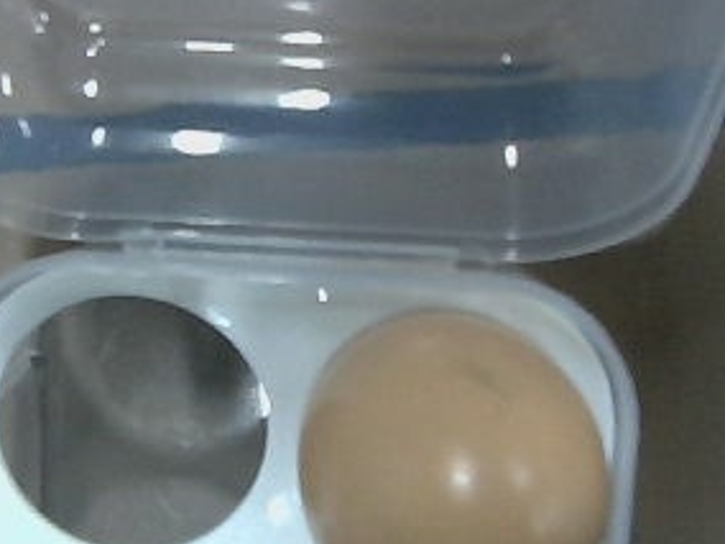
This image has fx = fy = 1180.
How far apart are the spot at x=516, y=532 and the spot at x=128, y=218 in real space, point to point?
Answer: It comes to 74 millimeters.
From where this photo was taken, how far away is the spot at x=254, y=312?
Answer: The depth is 174 millimeters.
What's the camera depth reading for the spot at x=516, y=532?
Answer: Maybe 146 millimeters.
